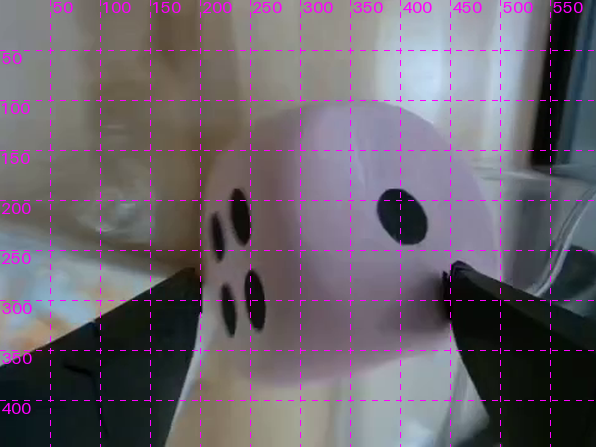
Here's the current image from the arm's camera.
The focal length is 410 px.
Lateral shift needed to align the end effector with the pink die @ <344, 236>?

Right by 0.2 centimetres

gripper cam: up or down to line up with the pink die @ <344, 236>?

Up

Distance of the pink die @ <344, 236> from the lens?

9.6 centimetres

